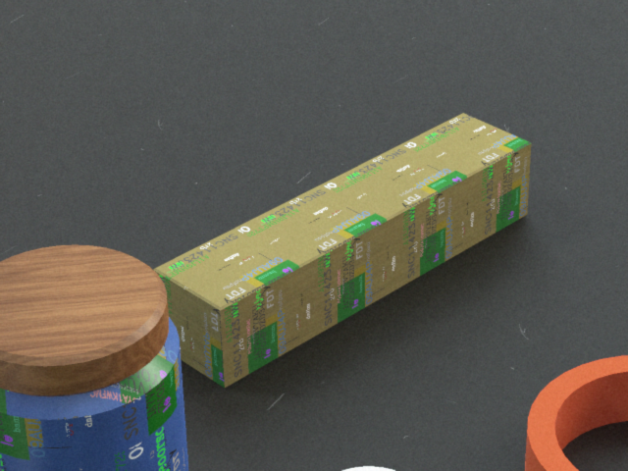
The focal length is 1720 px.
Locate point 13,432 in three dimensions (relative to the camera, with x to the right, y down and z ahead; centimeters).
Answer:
(-9.2, 6.0, 52.9)

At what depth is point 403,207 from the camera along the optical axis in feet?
2.385

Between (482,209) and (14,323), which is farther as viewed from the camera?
(482,209)

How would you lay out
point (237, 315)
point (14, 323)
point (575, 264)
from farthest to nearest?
1. point (575, 264)
2. point (237, 315)
3. point (14, 323)

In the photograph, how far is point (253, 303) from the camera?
0.679 m

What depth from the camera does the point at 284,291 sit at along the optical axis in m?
0.689

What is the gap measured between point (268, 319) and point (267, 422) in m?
0.044

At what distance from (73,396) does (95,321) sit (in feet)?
0.080

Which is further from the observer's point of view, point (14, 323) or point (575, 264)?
point (575, 264)

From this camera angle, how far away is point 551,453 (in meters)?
0.611

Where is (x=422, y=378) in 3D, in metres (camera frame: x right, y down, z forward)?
(0.043, 0.057, 0.690)

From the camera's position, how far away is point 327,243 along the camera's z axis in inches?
27.71

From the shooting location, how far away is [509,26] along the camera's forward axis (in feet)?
3.167

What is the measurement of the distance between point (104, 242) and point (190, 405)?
0.129m

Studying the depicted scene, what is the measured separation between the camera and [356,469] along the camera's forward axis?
17.04 inches

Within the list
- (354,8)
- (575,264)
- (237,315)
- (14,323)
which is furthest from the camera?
(354,8)

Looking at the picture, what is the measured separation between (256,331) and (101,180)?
17.5 centimetres

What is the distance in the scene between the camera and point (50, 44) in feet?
3.137

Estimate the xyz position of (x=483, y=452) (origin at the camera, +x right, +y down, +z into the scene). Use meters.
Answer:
(0.064, 0.082, 0.650)

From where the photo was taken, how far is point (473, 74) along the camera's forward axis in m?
0.917

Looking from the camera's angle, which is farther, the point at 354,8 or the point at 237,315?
the point at 354,8

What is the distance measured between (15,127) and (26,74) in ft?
0.196
